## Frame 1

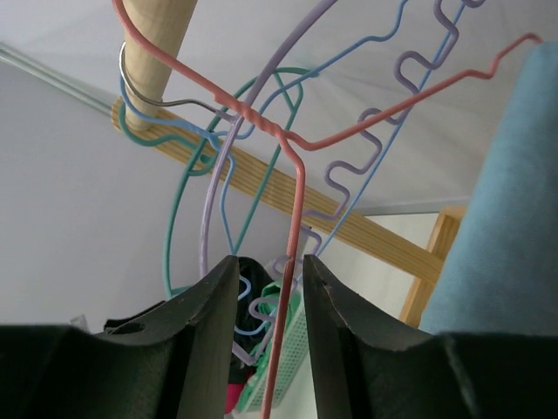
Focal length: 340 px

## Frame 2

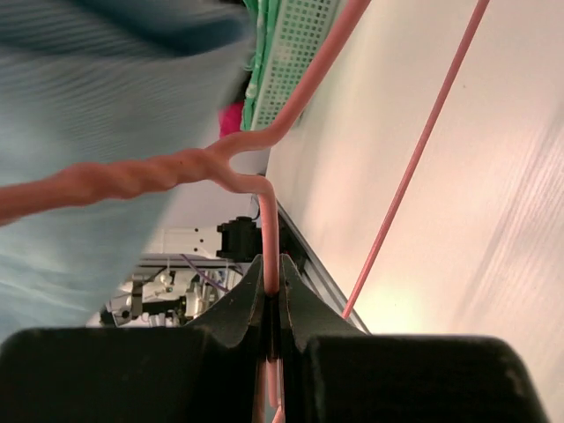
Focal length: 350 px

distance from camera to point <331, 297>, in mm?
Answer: 545 millimeters
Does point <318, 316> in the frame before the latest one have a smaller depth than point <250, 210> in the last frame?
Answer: yep
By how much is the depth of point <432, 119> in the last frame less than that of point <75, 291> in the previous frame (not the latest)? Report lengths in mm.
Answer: 512 millimeters
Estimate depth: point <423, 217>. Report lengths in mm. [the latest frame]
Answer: 368 millimeters
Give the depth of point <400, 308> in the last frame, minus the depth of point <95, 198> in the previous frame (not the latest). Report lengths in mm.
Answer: -492 millimeters
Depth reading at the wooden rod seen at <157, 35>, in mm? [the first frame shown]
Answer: 148 millimeters
